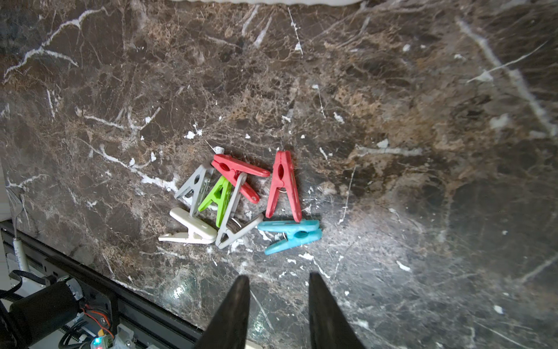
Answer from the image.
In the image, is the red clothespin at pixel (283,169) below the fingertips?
No.

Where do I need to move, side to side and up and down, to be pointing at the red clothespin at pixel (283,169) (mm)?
Move 3 mm right and 21 mm up.

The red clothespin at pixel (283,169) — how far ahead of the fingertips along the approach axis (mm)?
Looks like 78 mm.

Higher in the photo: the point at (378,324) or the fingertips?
The fingertips are higher in the photo.

